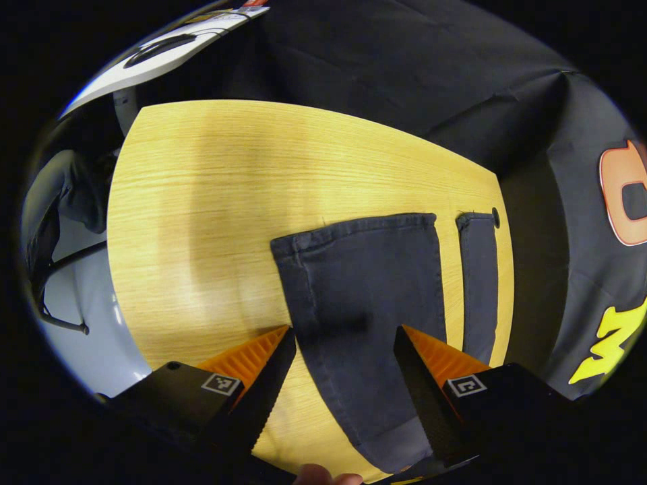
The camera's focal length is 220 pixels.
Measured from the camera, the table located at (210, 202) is 13.0 cm away.
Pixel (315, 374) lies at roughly 14.9 cm from the camera.
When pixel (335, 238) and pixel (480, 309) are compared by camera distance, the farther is pixel (480, 309).
